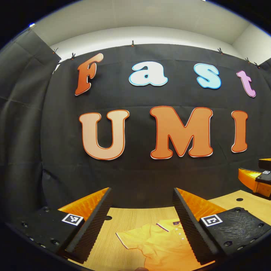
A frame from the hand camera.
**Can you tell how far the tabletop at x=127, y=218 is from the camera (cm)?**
Roughly 53.9 centimeters.

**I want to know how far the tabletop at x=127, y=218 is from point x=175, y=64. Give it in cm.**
About 114.5 centimeters apart.

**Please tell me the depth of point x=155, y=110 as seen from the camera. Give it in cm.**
64.6 centimeters from the camera.

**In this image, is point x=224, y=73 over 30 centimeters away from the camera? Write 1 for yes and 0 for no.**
1

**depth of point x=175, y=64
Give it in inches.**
Depth: 25.8 inches.

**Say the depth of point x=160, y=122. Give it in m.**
That's 0.642 meters.

